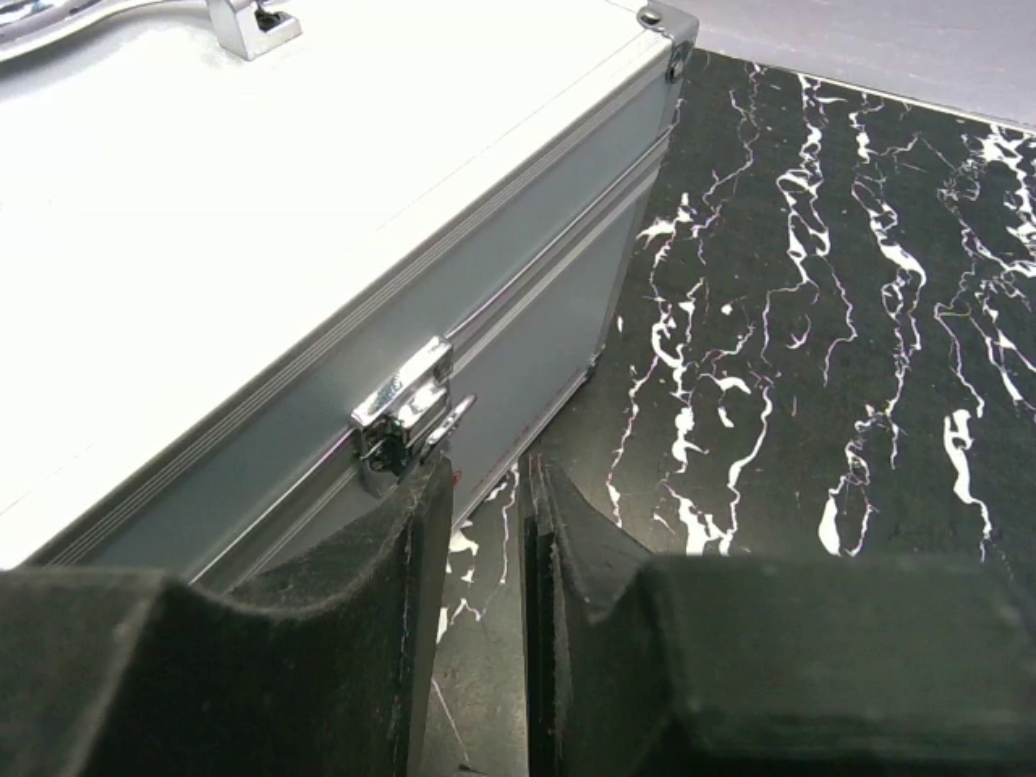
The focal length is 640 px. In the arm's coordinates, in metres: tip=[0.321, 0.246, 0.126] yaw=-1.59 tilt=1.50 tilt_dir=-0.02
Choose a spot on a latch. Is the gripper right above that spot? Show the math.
Latch: pixel (402, 418)
Going straight down, the gripper lands at: (480, 608)
Offset right in the picture ≈ -0.018 m
Offset up in the picture ≈ 0.004 m
Picture right, in the arm's axes = (cos(yaw), sin(yaw)) = (cos(-1.59), sin(-1.59)) = (-0.019, -1.000)
Picture up, in the arm's axes = (-sin(yaw), cos(yaw)) = (1.000, -0.019)
Move = offset right × picture right + offset up × picture up = -0.018 × (-0.019, -1.000) + 0.004 × (1.000, -0.019) = (0.004, 0.018) m
Target = tip + move = (0.321, 0.246) + (0.004, 0.018) = (0.325, 0.264) m
Length of the move = √(0.004² + 0.018²) = 0.018 m
Lined up (within 0.02 m)? 0.018 < 0.02, so yes
